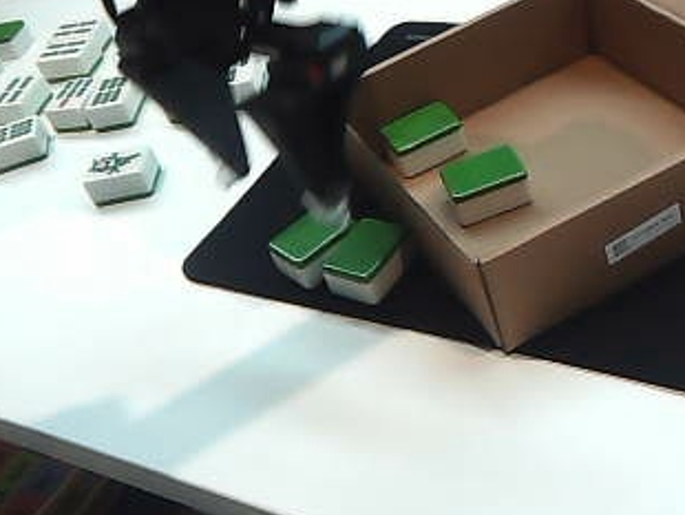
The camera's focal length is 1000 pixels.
- viewer distance to the spot at pixel (588, 158): 577 millimetres
- lens-to-spot at pixel (144, 109) distance: 786 millimetres
- less depth (the spot at pixel (140, 257) vs the spot at pixel (617, 502)): The spot at pixel (617, 502)
- the spot at pixel (511, 482)-the spot at pixel (672, 85) closer to camera: The spot at pixel (511, 482)
- 3D distance between the spot at pixel (672, 85) and the spot at pixel (588, 158): 67 millimetres
- dist the spot at pixel (617, 502) to the spot at pixel (140, 257): 348 millimetres
- the spot at pixel (272, 286) ↔ the spot at pixel (144, 109) distance: 271 millimetres
